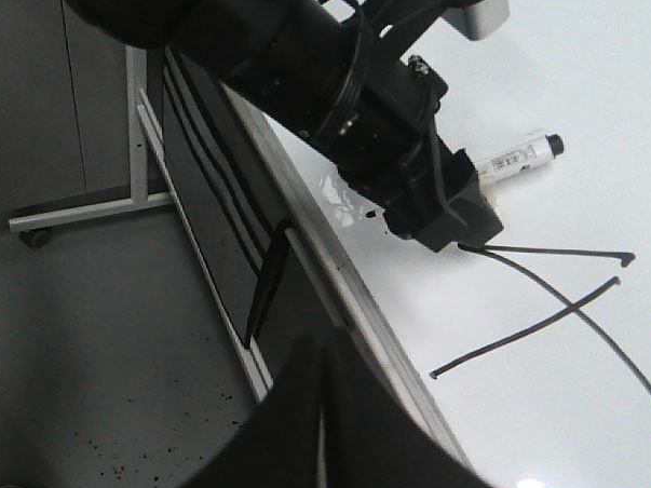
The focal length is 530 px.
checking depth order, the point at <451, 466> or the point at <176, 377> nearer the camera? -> the point at <451, 466>
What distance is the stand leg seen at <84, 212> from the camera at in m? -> 1.303 meters
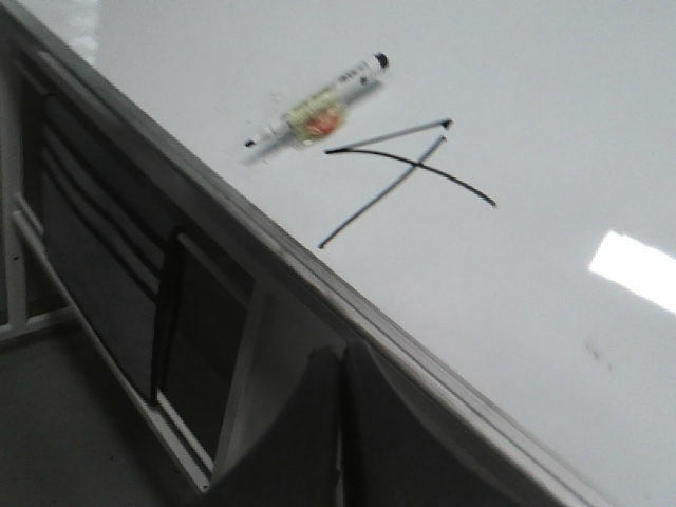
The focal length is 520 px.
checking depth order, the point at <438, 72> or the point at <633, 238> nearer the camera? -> the point at <633, 238>
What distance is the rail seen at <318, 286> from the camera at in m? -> 0.347 meters
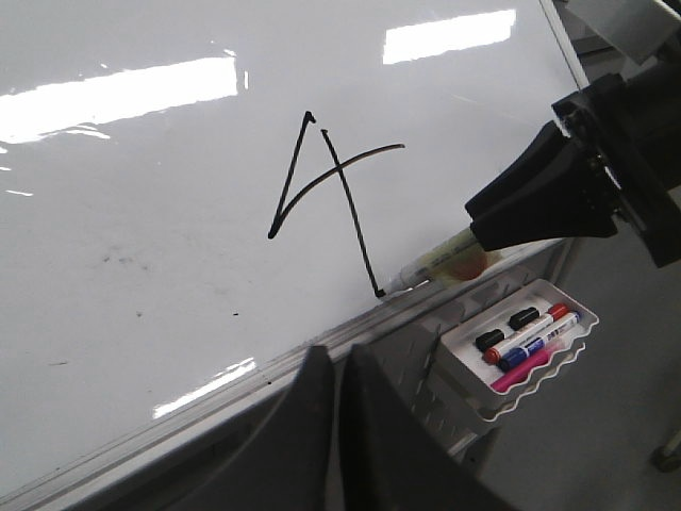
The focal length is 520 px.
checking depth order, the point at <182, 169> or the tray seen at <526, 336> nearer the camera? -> the point at <182, 169>
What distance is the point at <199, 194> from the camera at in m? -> 0.314 meters
